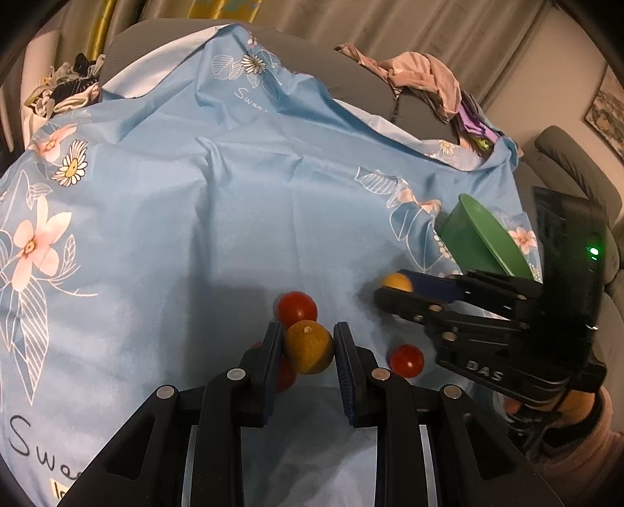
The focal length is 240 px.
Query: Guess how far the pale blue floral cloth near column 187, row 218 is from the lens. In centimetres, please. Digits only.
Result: 14.9
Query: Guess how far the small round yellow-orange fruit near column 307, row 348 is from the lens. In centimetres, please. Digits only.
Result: 10.6
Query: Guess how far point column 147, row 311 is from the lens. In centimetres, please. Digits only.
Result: 12.2
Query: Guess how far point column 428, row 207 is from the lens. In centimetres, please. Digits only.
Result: 31.1
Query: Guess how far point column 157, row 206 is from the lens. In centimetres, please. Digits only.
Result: 16.1
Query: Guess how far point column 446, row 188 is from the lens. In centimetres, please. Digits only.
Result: 51.4
